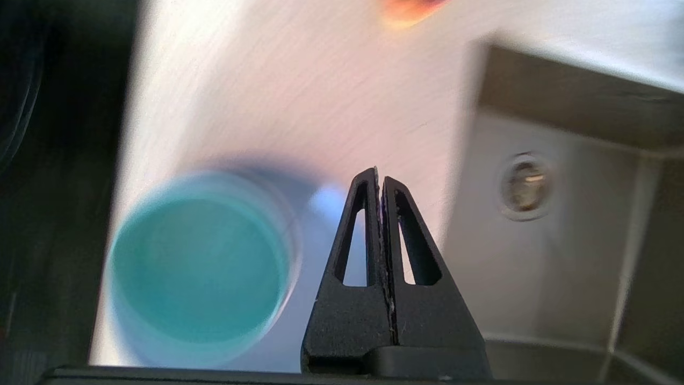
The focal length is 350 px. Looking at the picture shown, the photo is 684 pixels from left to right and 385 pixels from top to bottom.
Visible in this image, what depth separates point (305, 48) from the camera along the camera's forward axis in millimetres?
306

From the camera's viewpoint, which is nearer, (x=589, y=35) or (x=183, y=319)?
(x=183, y=319)

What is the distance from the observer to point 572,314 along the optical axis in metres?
0.622

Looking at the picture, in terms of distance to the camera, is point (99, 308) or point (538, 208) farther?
point (538, 208)

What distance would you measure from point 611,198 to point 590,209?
0.048m

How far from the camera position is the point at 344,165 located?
0.317m

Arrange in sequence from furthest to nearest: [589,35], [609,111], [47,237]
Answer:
[609,111], [589,35], [47,237]

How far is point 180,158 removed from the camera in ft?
0.942

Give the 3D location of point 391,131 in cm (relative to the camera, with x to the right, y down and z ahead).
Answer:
(4.6, -5.7, 32.5)

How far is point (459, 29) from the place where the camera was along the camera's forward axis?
33.4 centimetres

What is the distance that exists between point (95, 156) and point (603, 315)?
810 millimetres

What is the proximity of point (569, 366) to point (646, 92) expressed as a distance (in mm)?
443

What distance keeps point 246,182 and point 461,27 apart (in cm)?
24.9

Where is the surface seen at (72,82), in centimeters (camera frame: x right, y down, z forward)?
(-21.0, -8.6, 27.0)

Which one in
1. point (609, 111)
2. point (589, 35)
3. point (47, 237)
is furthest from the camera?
point (609, 111)

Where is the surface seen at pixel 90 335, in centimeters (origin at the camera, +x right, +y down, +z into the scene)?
(-20.3, 11.6, 27.8)

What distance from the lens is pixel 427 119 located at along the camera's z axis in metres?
0.332

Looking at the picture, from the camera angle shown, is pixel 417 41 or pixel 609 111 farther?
pixel 609 111

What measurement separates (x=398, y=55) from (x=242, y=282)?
0.245 meters

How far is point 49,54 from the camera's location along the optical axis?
266mm

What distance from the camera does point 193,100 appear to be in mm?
287

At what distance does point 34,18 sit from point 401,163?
1.025ft

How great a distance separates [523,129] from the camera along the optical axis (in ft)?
1.917
